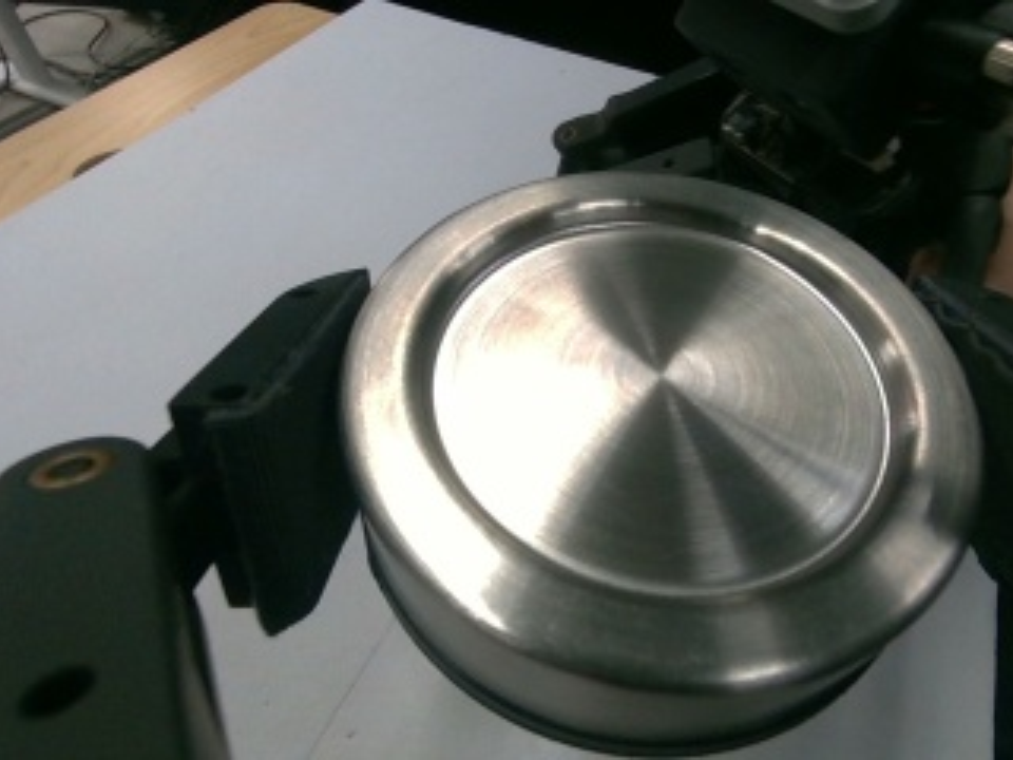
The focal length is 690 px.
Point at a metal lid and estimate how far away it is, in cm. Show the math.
Position in the image: (663, 422)
Opposite edges: (365, 496), (970, 409)
Apparent size = √((970 − 365)² + (496 − 409)²) = 611 px
Actual size ≈ 7.2 cm
Depth = focal length × actual size ÷ apparent size = 690 × 7.2 ÷ 611 = 8.1 cm
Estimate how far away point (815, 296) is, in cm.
9.6
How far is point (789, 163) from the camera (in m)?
0.148
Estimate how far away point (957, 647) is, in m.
0.249
